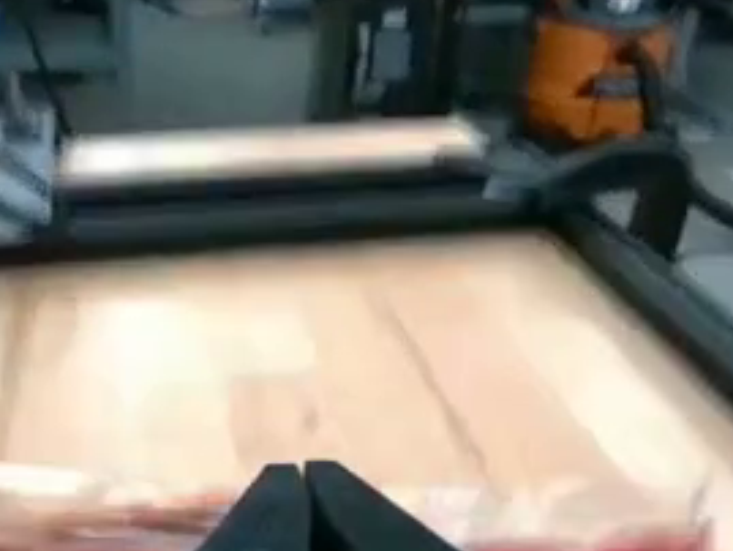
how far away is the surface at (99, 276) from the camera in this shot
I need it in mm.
437 millimetres or so.
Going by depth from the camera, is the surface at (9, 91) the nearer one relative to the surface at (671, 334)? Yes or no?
No
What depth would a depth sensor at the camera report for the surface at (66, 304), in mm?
The depth is 413 millimetres.
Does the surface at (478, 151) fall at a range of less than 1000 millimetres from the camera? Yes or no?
Yes
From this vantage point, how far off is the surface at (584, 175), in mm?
I'd estimate 519 millimetres.
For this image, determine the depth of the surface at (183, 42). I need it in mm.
3643 millimetres or so.
